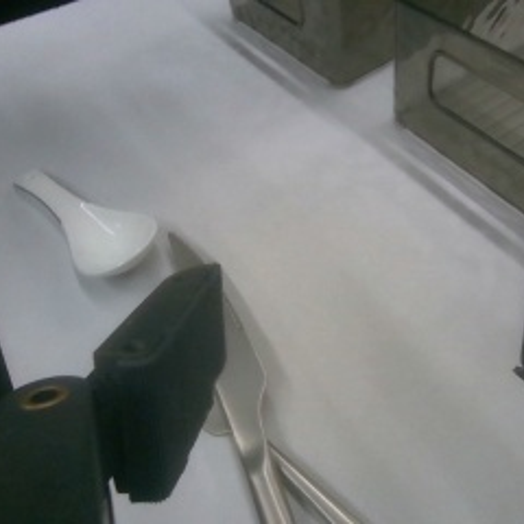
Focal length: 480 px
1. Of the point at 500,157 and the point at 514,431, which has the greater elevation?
The point at 500,157 is higher.
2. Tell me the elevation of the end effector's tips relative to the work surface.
The drop is 9.6 centimeters.
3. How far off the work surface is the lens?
It's 19.1 centimeters up.
